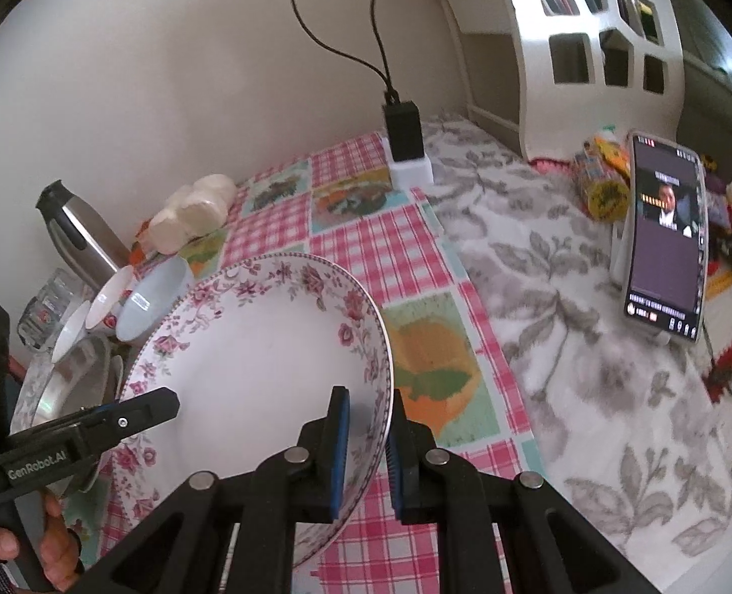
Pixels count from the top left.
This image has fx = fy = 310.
Question: More than 0.15 meters between the camera and the surface at (357, 277)? Answer yes or no.
Answer: Yes.

Question: How far does the surface at (268, 346) lie from the point of view of this shot, in m? Round it.
Answer: About 0.17 meters.

Question: Who's farther from the camera here, the surface at (238, 158) or the charger block @ (405, 132)?
Answer: The surface at (238, 158) lies farther out.

Question: What's the distance from my viewpoint to the surface at (386, 115), in m? Round it.
Answer: Somewhere near 0.29 meters.

Question: Find the distance between the surface at (318, 422) and the camera. Give it in m. Round it.
Answer: Roughly 0.10 meters from the viewpoint.

